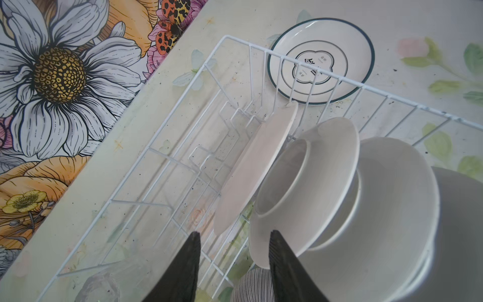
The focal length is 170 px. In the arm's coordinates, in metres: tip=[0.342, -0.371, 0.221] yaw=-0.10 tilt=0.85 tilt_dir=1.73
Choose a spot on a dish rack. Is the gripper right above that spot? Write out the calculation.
Dish rack: pixel (161, 202)
Where the gripper would land: (269, 222)
Gap right in the image: about -0.209 m
Gap up in the image: about 0.033 m
Image right, in the arm's axes = (cos(yaw), sin(yaw)) = (cos(-0.10), sin(-0.10)) = (0.995, -0.100)
Image up, in the arm's axes = (-sin(yaw), cos(yaw)) = (0.100, 0.995)
Move = gap right * image right + gap up * image up = -0.209 * (0.995, -0.100) + 0.033 * (0.100, 0.995) = (-0.205, 0.054) m
Goal = tip + move = (0.342, -0.371) + (-0.205, 0.054) = (0.137, -0.317) m
Distance to move = sqrt((-0.205)^2 + 0.054^2) = 0.212 m
Lined up (within 0.02 m)? 0.212 >= 0.02, so no
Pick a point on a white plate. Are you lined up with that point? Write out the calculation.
White plate: pixel (326, 42)
Where the gripper would land: (269, 222)
Gap right in the image: about 0.134 m
Gap up in the image: about 0.298 m
Image right, in the arm's axes = (cos(yaw), sin(yaw)) = (cos(-0.10), sin(-0.10)) = (0.995, -0.100)
Image up, in the arm's axes = (-sin(yaw), cos(yaw)) = (0.100, 0.995)
Move = gap right * image right + gap up * image up = 0.134 * (0.995, -0.100) + 0.298 * (0.100, 0.995) = (0.163, 0.283) m
Goal = tip + move = (0.342, -0.371) + (0.163, 0.283) = (0.505, -0.088) m
Distance to move = sqrt(0.163^2 + 0.283^2) = 0.327 m
Lined up (within 0.02 m)? 0.327 >= 0.02, so no
